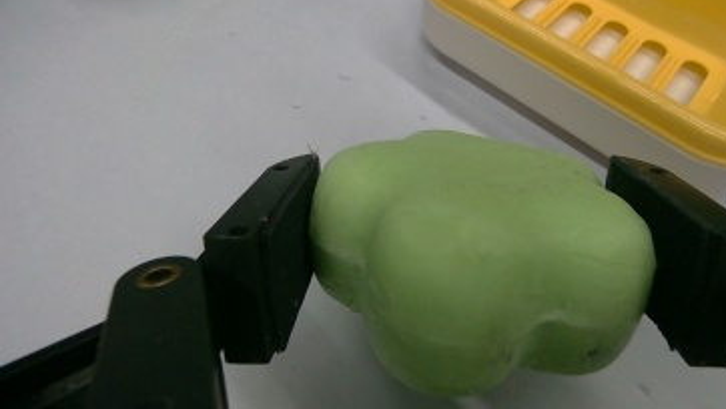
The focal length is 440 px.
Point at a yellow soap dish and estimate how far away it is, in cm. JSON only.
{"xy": [650, 45], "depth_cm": 17.9}
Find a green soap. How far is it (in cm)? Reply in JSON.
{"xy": [482, 251], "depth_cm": 6.3}
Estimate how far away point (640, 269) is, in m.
0.070
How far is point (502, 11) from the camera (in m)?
0.142
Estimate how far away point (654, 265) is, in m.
0.074
